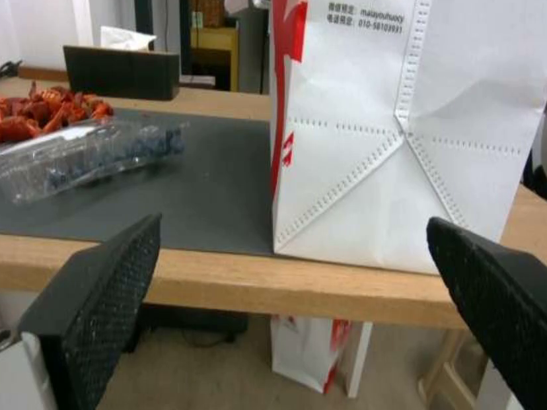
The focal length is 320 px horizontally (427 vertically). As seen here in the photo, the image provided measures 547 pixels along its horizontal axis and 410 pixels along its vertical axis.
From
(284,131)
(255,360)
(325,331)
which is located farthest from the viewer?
(255,360)

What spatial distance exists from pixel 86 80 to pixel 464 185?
75.5cm

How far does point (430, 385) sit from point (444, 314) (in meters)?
1.069

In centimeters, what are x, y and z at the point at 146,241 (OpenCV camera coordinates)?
(-4.3, 0.9, 10.8)

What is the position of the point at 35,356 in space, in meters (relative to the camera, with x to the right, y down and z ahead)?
(-0.049, 0.023, 0.064)

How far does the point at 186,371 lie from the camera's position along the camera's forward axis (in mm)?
1167

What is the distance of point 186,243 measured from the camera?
1.026ft

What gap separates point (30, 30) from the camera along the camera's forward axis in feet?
2.611

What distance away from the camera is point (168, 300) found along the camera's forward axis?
281 mm

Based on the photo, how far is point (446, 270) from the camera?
0.360ft

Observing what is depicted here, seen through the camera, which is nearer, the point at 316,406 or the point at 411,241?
the point at 411,241

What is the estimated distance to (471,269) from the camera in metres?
0.096

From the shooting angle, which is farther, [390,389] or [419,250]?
[390,389]

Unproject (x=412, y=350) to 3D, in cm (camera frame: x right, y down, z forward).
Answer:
(58.5, 46.2, 136.3)

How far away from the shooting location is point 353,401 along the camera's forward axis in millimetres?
1150

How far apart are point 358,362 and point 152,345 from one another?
77.3 centimetres

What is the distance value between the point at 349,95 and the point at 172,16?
46.18 inches

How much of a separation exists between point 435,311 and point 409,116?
0.131m

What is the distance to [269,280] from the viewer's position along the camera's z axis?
0.284 m

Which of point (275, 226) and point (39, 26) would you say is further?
point (39, 26)

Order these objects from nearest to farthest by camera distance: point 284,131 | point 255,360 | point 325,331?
point 284,131, point 325,331, point 255,360

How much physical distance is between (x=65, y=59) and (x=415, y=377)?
1.382 meters

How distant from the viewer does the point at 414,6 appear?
0.784 ft
